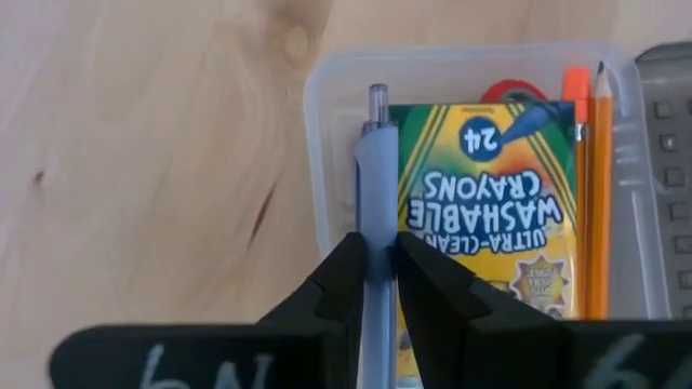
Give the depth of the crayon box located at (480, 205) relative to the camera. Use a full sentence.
The estimated depth of the crayon box located at (480, 205) from the camera is 12.0 centimetres.
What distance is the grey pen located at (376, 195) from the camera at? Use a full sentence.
Measured from the camera, the grey pen located at (376, 195) is 9.9 centimetres away.
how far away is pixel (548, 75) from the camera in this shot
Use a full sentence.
Looking through the camera, pixel (548, 75) is about 17.3 centimetres away.
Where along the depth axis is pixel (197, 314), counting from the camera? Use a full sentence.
Pixel (197, 314) has a depth from the camera of 14.3 centimetres.
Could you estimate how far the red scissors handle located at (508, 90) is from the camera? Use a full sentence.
The red scissors handle located at (508, 90) lies at roughly 15.3 centimetres from the camera.
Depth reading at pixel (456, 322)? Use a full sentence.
The camera is separated from pixel (456, 322) by 6.4 centimetres.
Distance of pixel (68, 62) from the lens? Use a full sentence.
From the viewpoint of this photo, pixel (68, 62) is 14.2 centimetres away.
